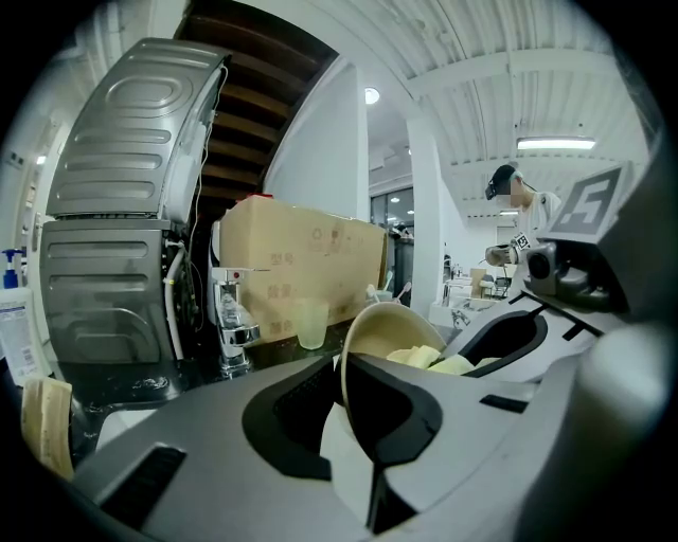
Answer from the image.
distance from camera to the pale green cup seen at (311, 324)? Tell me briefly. Approximately 12.5 inches.
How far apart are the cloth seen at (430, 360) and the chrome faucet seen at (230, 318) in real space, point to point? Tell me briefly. About 8.5 inches, straight-line.
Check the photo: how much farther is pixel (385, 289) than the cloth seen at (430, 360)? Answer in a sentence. The gap is 16.8 inches.
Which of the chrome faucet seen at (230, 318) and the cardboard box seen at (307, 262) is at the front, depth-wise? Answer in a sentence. I'd say the chrome faucet.
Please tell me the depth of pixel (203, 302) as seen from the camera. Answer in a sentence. It's roughly 37.9 inches from the lens.
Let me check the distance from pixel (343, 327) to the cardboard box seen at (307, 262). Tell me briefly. About 8.3 inches.
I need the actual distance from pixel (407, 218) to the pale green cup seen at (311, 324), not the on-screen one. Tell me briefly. About 197.9 inches apart.
